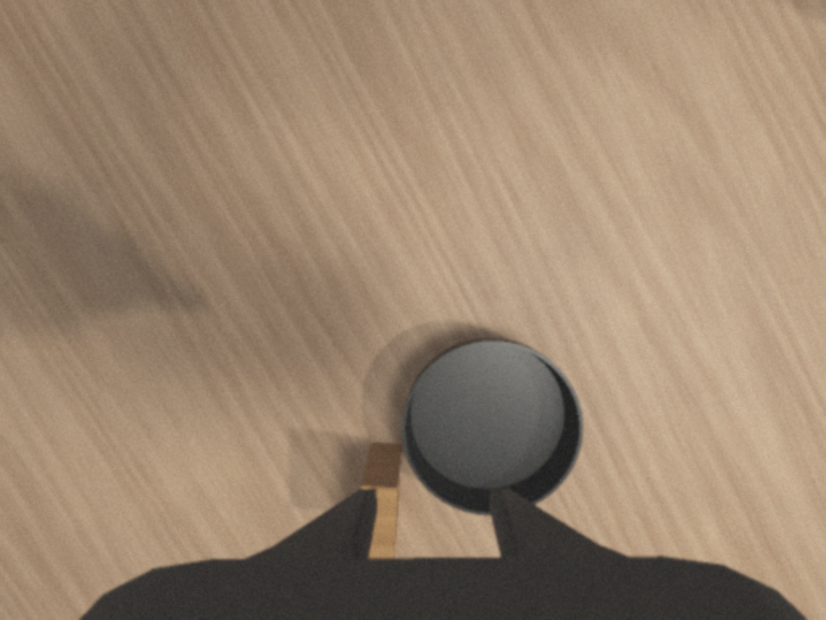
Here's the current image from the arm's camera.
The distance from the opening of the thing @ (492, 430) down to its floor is 2.0 cm.
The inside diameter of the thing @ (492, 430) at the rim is 7.8 cm.
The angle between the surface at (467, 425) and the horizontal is 0°.
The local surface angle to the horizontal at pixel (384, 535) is 2°.
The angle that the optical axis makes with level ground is 82°.
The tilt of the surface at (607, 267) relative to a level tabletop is 0°.
